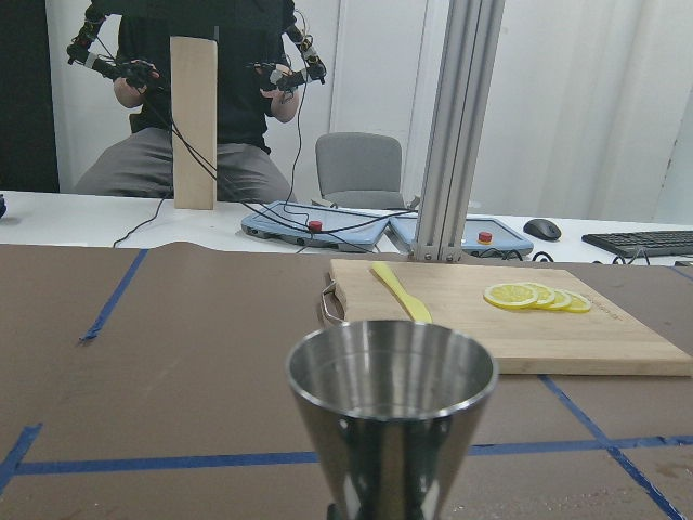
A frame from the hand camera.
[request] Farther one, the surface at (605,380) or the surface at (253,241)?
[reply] the surface at (253,241)
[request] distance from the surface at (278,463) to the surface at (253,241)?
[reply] approximately 77.1 centimetres
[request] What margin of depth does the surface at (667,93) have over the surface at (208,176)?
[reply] approximately 94.3 centimetres
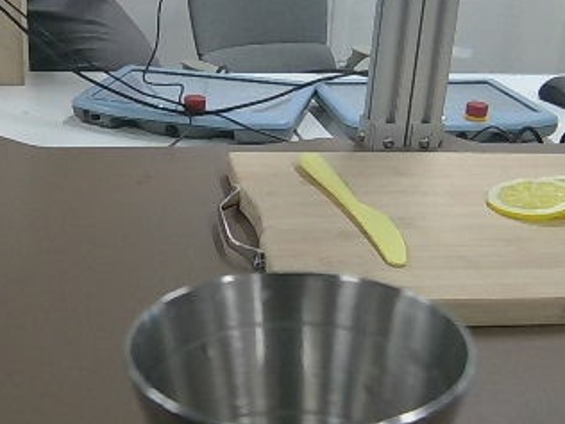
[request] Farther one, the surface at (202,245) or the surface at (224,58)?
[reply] the surface at (224,58)
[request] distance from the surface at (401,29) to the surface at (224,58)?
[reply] approximately 147.4 centimetres
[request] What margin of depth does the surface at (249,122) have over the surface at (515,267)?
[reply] approximately 54.3 centimetres
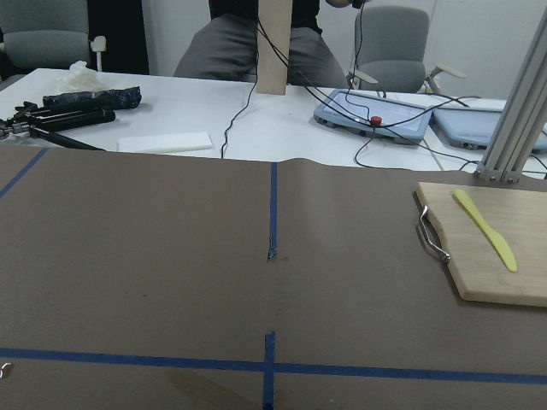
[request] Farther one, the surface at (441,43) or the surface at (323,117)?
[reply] the surface at (441,43)
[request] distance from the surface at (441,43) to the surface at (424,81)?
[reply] approximately 50.3 centimetres
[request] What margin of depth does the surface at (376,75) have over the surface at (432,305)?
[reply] approximately 152.6 centimetres
